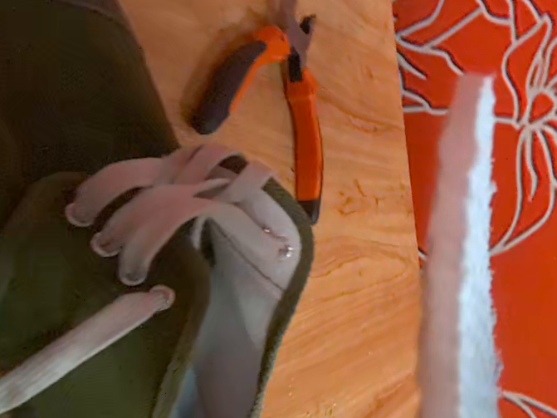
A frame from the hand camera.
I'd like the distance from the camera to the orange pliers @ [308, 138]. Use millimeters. About 423 millimeters.
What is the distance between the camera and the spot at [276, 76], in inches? About 16.5 inches.
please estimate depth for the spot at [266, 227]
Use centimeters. About 22.8 centimeters.
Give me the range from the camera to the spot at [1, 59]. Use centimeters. About 21.0 centimeters.
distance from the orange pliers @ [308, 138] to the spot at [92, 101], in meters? About 0.211 meters.
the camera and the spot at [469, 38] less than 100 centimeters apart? Yes.
